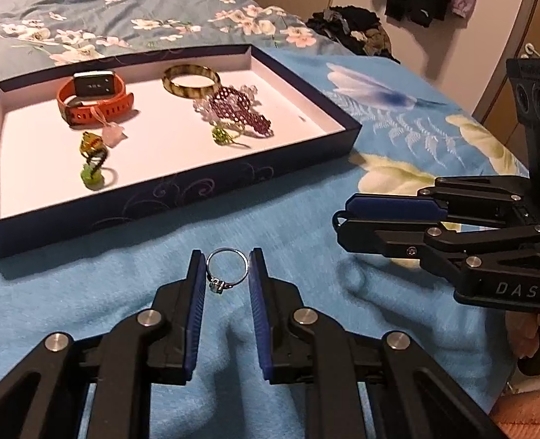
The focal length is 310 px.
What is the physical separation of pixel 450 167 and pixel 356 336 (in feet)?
1.020

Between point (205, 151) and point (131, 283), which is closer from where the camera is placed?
point (131, 283)

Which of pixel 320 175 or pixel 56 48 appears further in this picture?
pixel 56 48

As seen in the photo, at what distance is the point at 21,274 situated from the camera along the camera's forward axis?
12.7cm

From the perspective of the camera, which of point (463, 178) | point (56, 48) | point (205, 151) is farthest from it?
point (56, 48)

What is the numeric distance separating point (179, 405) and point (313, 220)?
0.475 ft

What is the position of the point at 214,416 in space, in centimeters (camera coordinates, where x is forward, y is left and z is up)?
(11.9, 2.1, -9.2)

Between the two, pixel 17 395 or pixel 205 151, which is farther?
pixel 205 151

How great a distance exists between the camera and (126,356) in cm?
6.4

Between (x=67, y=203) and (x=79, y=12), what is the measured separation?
0.940 m

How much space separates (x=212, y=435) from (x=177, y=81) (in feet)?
1.020

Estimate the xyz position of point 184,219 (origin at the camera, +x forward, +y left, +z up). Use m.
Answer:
(0.185, 0.053, 0.000)

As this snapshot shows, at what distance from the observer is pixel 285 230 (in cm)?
20.1

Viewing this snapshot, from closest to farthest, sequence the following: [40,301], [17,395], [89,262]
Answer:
[17,395] → [40,301] → [89,262]

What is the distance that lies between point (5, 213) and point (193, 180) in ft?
0.428

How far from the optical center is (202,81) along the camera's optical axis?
299 mm

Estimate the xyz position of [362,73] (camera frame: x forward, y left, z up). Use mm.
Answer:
(439, -156, 228)

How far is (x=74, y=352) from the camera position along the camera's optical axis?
64mm

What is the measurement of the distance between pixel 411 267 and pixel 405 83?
39.6 cm

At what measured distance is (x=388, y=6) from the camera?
1.312m

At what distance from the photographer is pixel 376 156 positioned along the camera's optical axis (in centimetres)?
28.7

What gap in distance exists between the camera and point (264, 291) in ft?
0.318

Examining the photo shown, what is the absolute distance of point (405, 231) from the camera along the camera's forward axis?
142 millimetres
